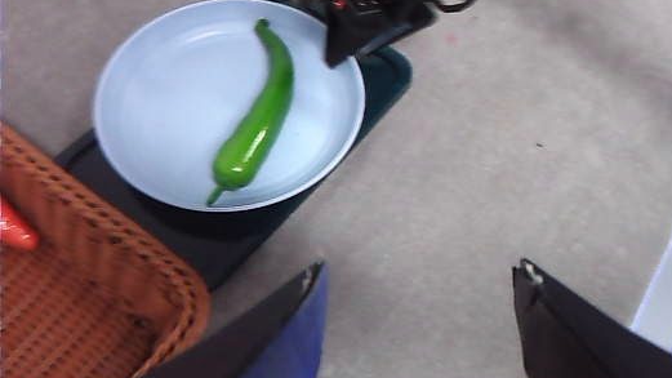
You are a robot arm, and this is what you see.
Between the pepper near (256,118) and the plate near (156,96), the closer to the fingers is the pepper.
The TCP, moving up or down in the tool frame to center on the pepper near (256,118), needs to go 2.2 inches down.
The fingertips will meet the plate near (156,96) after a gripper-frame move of 8.3 inches left, 1.7 inches down and 13.5 inches forward.
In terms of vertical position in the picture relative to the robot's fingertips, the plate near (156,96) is further up.
